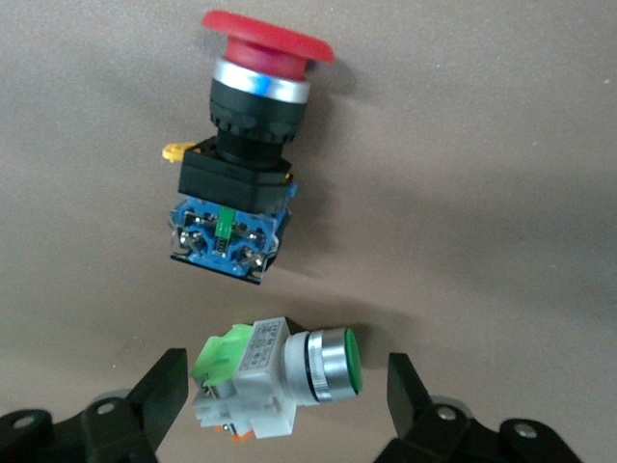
Zoomed in at the top of this image and scrolling down, which of the green-capped white button seen at (281, 374) or the red mushroom-cap switch seen at (242, 169) comes into view first?
(1) the green-capped white button (2) the red mushroom-cap switch
2
If the items were listed from top to bottom as they appear in the image, would the green-capped white button seen at (281, 374) come after the red mushroom-cap switch seen at (242, 169)?
(1) no (2) yes
2
